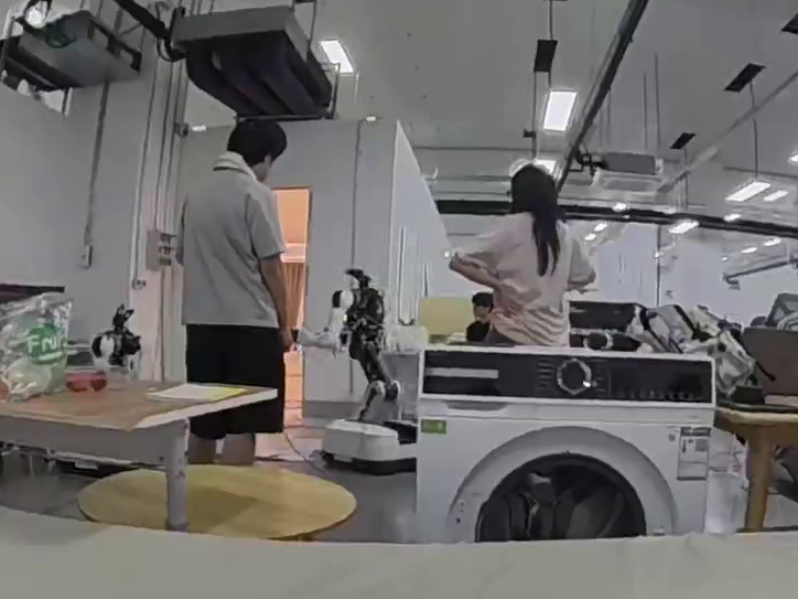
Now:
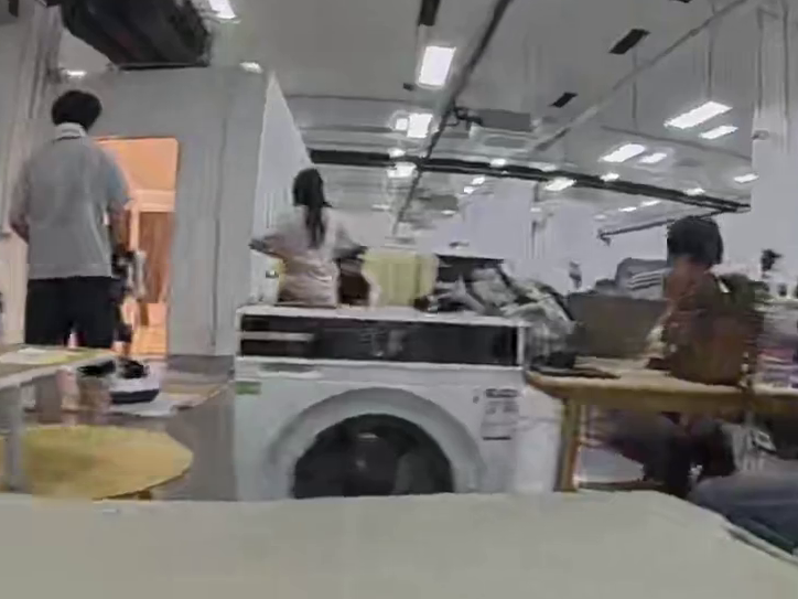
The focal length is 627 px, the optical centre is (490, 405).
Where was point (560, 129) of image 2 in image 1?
[682, 170]
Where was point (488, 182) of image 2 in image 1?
[611, 227]
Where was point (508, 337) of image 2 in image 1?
[701, 372]
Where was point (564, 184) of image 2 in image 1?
[688, 227]
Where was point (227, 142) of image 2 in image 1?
[357, 193]
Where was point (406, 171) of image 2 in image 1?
hidden
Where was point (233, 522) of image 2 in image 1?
[441, 566]
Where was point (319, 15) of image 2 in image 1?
[438, 66]
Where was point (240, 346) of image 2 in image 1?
[422, 385]
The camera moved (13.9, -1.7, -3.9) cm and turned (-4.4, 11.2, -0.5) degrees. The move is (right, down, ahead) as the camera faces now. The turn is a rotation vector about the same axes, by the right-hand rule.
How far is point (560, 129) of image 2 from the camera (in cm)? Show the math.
Match in image 1: (682, 170)
Lens distortion: too large to triangulate
Estimated depth ≈ 797.9 cm
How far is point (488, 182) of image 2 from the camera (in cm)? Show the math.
Match in image 1: (611, 227)
Lens distortion: too large to triangulate
Estimated depth ≈ 766.9 cm
